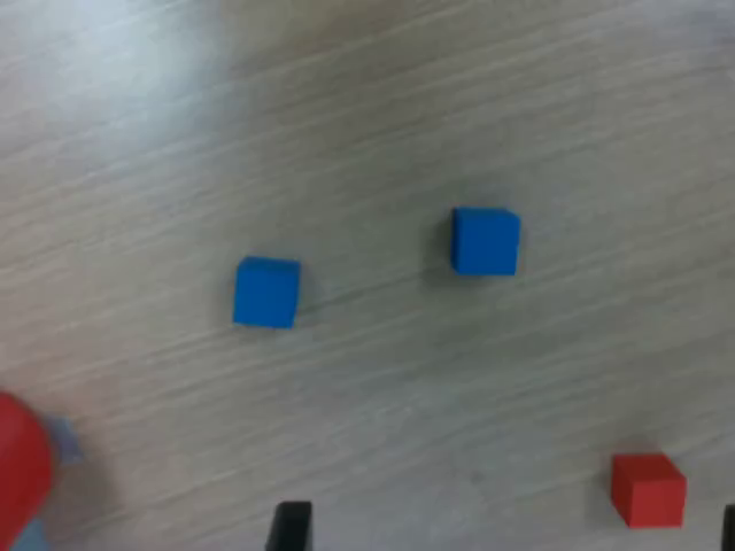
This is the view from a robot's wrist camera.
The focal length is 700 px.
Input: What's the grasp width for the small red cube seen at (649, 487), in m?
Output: Around 0.035 m, I'd say.
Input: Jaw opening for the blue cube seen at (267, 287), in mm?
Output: It's about 27 mm across.
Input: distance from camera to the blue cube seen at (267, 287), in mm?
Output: I'd say 299 mm.
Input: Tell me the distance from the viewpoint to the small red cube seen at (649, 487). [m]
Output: The depth is 0.327 m.
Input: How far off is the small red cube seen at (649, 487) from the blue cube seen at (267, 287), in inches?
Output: approx 7.8 in
